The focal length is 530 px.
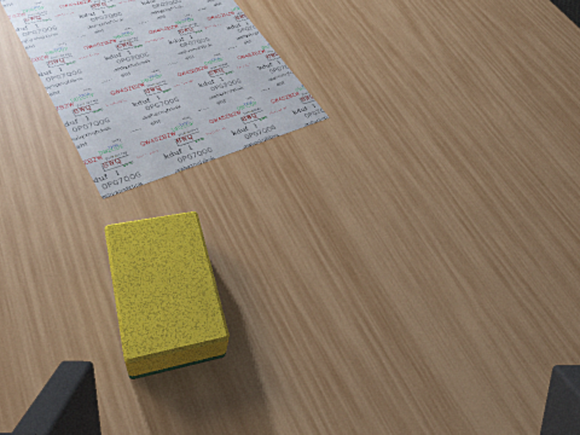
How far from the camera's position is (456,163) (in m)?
0.474

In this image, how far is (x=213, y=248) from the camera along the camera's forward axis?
385 millimetres

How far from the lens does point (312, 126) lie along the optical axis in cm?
46.9

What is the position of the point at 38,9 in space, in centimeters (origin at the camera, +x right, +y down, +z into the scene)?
(-23.6, -19.5, 49.1)

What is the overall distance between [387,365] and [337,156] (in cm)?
18.2

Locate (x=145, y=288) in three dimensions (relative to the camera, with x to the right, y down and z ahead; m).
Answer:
(-0.088, 0.043, 0.322)

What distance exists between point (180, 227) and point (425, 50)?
35.1 cm

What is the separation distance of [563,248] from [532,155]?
10.1cm

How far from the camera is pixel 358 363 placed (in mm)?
356

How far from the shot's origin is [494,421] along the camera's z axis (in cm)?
35.0

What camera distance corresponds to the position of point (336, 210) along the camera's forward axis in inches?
16.63

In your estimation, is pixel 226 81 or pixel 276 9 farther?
pixel 276 9

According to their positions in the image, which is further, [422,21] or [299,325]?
[422,21]

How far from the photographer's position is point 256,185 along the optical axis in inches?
16.64

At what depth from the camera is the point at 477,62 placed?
1.843ft

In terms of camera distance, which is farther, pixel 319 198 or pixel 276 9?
pixel 276 9

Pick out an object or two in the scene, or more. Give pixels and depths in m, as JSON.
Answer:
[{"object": "sponge", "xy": [164, 294], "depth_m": 0.322}]

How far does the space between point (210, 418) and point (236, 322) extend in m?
0.064
